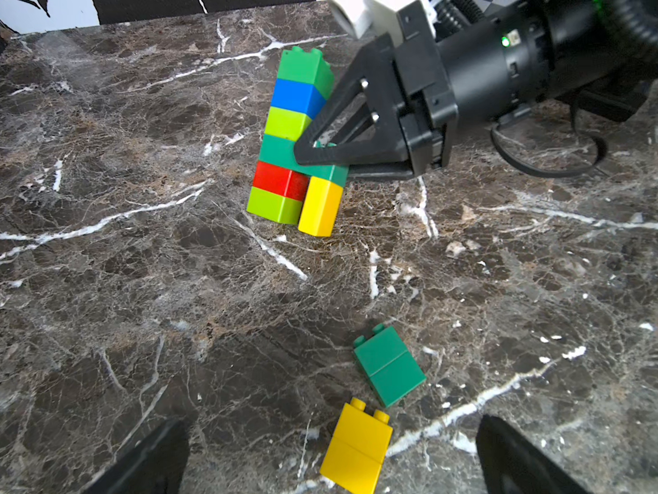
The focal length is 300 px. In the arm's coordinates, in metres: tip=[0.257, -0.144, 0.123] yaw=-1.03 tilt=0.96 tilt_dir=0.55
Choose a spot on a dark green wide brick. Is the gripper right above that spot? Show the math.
Dark green wide brick: pixel (277, 150)
Where the gripper would land: (329, 430)
Gap right in the picture: about -0.038 m
Gap up in the picture: about 0.176 m
Picture right, in the arm's axes = (cos(yaw), sin(yaw)) = (cos(-1.03), sin(-1.03)) = (0.515, -0.857)
Picture up, in the arm's axes = (-sin(yaw), cos(yaw)) = (0.857, 0.515)
Move = gap right * picture right + gap up * picture up = -0.038 * (0.515, -0.857) + 0.176 * (0.857, 0.515) = (0.131, 0.123) m
New position = tip + move = (0.257, -0.144) + (0.131, 0.123) = (0.388, -0.021) m
Distance to move = sqrt(0.131^2 + 0.123^2) = 0.180 m
Lined up (within 0.02 m)? 0.180 >= 0.02, so no
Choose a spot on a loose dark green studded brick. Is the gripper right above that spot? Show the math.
Loose dark green studded brick: pixel (388, 364)
Where the gripper would land: (329, 430)
Gap right in the picture: about 0.039 m
Gap up in the picture: about 0.035 m
Picture right, in the arm's axes = (cos(yaw), sin(yaw)) = (cos(-1.03), sin(-1.03)) = (0.515, -0.857)
Picture up, in the arm's axes = (-sin(yaw), cos(yaw)) = (0.857, 0.515)
Move = gap right * picture right + gap up * picture up = 0.039 * (0.515, -0.857) + 0.035 * (0.857, 0.515) = (0.050, -0.015) m
New position = tip + move = (0.257, -0.144) + (0.050, -0.015) = (0.307, -0.159) m
Distance to move = sqrt(0.050^2 + (-0.015)^2) = 0.052 m
Lined up (within 0.02 m)? 0.052 >= 0.02, so no
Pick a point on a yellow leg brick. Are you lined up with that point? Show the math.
Yellow leg brick: pixel (320, 207)
Where the gripper would land: (329, 430)
Gap right in the picture: about -0.005 m
Gap up in the picture: about 0.141 m
Picture right, in the arm's axes = (cos(yaw), sin(yaw)) = (cos(-1.03), sin(-1.03)) = (0.515, -0.857)
Picture up, in the arm's axes = (-sin(yaw), cos(yaw)) = (0.857, 0.515)
Move = gap right * picture right + gap up * picture up = -0.005 * (0.515, -0.857) + 0.141 * (0.857, 0.515) = (0.118, 0.077) m
New position = tip + move = (0.257, -0.144) + (0.118, 0.077) = (0.375, -0.067) m
Distance to move = sqrt(0.118^2 + 0.077^2) = 0.141 m
Lined up (within 0.02 m)? 0.141 >= 0.02, so no
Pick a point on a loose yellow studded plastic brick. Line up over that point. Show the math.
Loose yellow studded plastic brick: pixel (356, 450)
Where the gripper would land: (329, 430)
Gap right in the picture: about 0.016 m
Gap up in the picture: about -0.011 m
Picture right, in the arm's axes = (cos(yaw), sin(yaw)) = (cos(-1.03), sin(-1.03)) = (0.515, -0.857)
Picture up, in the arm's axes = (-sin(yaw), cos(yaw)) = (0.857, 0.515)
Move = gap right * picture right + gap up * picture up = 0.016 * (0.515, -0.857) + (-0.011) * (0.857, 0.515) = (-0.001, -0.019) m
New position = tip + move = (0.257, -0.144) + (-0.001, -0.019) = (0.256, -0.163) m
Distance to move = sqrt((-0.001)^2 + (-0.019)^2) = 0.019 m
Lined up to begin with (within 0.02 m)? 0.019 < 0.02, so yes
